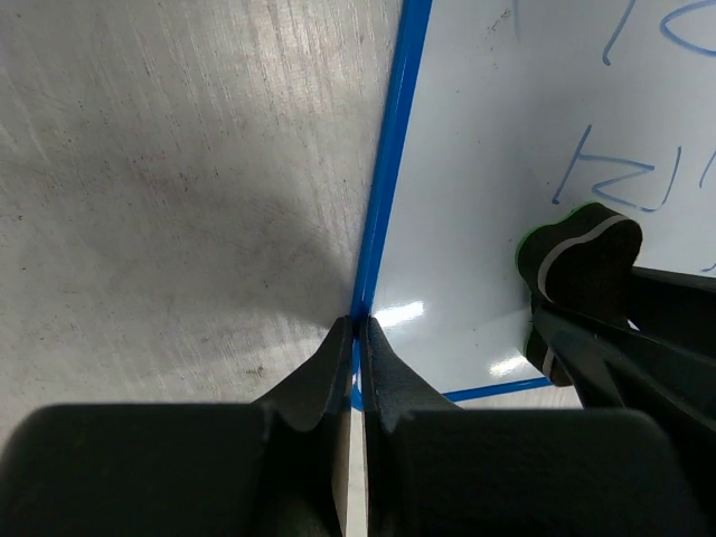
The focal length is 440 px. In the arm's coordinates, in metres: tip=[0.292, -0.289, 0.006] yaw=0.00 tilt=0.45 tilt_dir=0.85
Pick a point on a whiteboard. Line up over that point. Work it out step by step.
Whiteboard: at (555, 105)
Going straight down, the gripper lands at: (340, 329)
Error right in the image: about 0.067 m
Error up in the image: about 0.069 m
Image right, in the arm's axes = (cos(yaw), sin(yaw)) = (cos(0.00), sin(0.00)) = (1.000, 0.000)
Image up, in the arm's axes = (-sin(yaw), cos(yaw)) = (0.000, 1.000)
Move = error right * image right + error up * image up = 0.067 * (1.000, 0.000) + 0.069 * (0.000, 1.000) = (0.067, 0.069) m
New position = tip + move = (0.292, -0.289) + (0.067, 0.069) = (0.359, -0.220) m
Length of the move = sqrt(0.067^2 + 0.069^2) = 0.096 m
Already lined up (within 0.02 m)? 0.096 >= 0.02, so no
